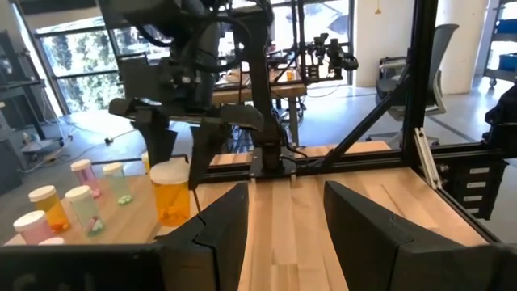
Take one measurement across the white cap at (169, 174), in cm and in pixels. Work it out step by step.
Actual size ≈ 2.9 cm
Edge pixels: (168, 160), (170, 184)
Apparent size = √((170 - 168)² + (184 - 160)²) = 24 px
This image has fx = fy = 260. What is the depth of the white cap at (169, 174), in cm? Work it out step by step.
Depth = focal length × actual size / apparent size = 260 × 2.9 / 24 = 31.4 cm
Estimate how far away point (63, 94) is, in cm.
448.5
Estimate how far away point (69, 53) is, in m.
4.243
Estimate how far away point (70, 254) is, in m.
0.036
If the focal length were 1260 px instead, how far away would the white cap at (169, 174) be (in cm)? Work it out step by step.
Depth = focal length × actual size / apparent size = 1260 × 2.9 / 24 = 152.2 cm
